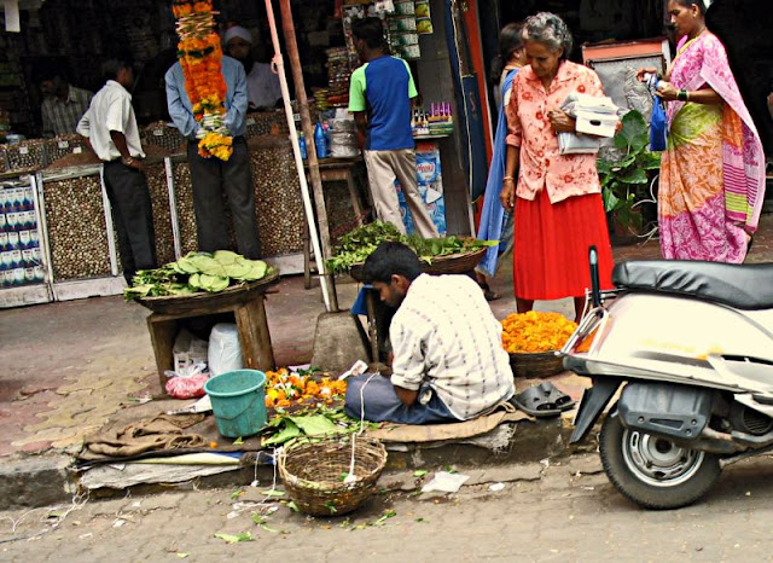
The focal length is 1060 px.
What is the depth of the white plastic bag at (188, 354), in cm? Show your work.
Endpoints: (187, 330), (187, 374)
True size ≈ 27.9 cm
Apparent size = 374 - 330 = 44 px
Distance from the camera = focal length * true size / apparent size = 1060 * 27.9 / 44 = 672.1 cm
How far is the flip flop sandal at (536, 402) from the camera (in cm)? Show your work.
Endpoints: (512, 397), (560, 397)
True size ≈ 24.8 cm
Apparent size = 560 - 512 = 48 px
Distance from the camera = focal length * true size / apparent size = 1060 * 24.8 / 48 = 547.7 cm
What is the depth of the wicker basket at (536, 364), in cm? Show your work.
Endpoints: (511, 366), (563, 363)
True size ≈ 29.2 cm
Apparent size = sqrt((563 - 511)^2 + (366 - 363)^2) = 52 px
Distance from the camera = focal length * true size / apparent size = 1060 * 29.2 / 52 = 595.2 cm
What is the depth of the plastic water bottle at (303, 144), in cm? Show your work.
Endpoints: (300, 132), (305, 160)
True size ≈ 24.7 cm
Apparent size = sqrt((305 - 300)^2 + (160 - 132)^2) = 28 px
Distance from the camera = focal length * true size / apparent size = 1060 * 24.7 / 28 = 935.1 cm
